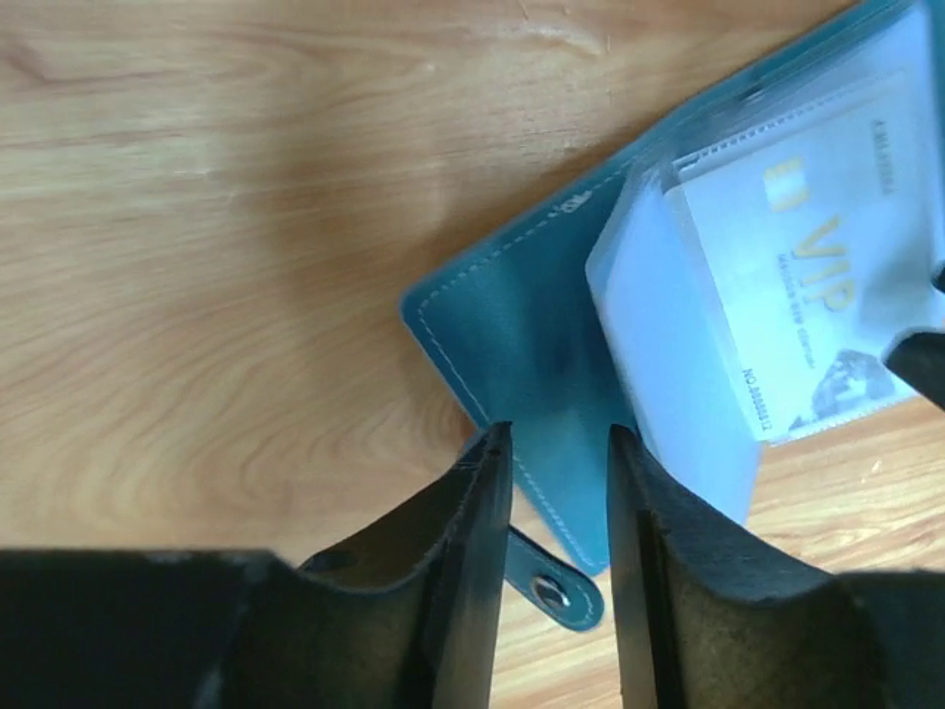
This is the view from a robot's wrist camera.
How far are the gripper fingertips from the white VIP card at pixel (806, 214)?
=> 7.3 cm.
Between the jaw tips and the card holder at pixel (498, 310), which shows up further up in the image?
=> The card holder at pixel (498, 310).
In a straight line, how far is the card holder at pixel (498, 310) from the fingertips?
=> 3.5 cm.
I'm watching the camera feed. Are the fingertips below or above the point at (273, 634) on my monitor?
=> Above.
